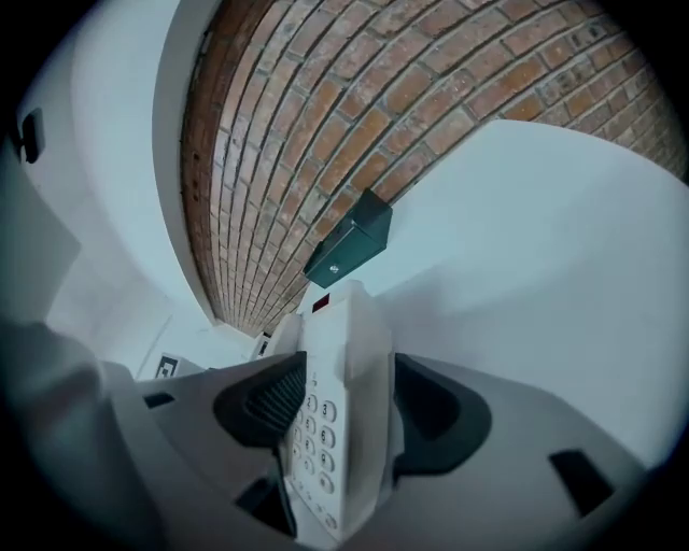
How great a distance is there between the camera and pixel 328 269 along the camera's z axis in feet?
1.235

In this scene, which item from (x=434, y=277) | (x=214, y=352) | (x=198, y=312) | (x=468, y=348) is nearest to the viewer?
(x=468, y=348)

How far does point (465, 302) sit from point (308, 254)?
53.9 cm

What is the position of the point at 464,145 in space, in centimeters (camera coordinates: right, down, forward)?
(23.4, -25.8, 23.2)

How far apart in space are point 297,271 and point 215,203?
17.15 inches

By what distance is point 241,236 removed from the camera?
60.4 cm

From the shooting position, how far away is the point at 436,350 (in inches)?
4.73

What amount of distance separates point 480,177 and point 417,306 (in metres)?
0.200

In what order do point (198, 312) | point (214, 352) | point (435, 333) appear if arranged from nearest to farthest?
point (435, 333)
point (198, 312)
point (214, 352)

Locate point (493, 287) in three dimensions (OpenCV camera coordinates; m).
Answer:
(0.117, 0.010, 0.105)

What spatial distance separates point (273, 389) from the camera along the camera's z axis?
62 millimetres

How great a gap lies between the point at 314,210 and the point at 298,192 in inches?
2.71

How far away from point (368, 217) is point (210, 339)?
9.592 ft

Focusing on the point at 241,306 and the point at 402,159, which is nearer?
the point at 402,159

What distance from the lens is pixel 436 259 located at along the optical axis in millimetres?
174

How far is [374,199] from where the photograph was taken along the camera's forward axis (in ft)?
1.077

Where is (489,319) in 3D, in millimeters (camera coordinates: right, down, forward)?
(106, 33, 97)

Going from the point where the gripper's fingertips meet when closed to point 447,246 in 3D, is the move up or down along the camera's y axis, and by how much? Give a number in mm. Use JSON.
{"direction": "up", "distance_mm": 85}

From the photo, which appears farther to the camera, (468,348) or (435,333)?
(435,333)

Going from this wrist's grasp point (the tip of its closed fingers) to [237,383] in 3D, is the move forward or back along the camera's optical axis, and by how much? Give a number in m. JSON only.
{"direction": "back", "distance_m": 0.059}

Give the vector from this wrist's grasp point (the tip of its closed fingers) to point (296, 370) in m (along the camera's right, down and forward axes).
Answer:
(-0.022, 0.002, -0.023)

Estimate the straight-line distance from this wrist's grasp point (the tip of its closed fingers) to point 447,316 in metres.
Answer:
0.099

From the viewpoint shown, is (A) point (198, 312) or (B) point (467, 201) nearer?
(B) point (467, 201)

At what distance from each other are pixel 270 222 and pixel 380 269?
44.2 centimetres

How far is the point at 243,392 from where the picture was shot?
46 millimetres

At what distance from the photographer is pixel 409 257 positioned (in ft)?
0.712

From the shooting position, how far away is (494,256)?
0.114m
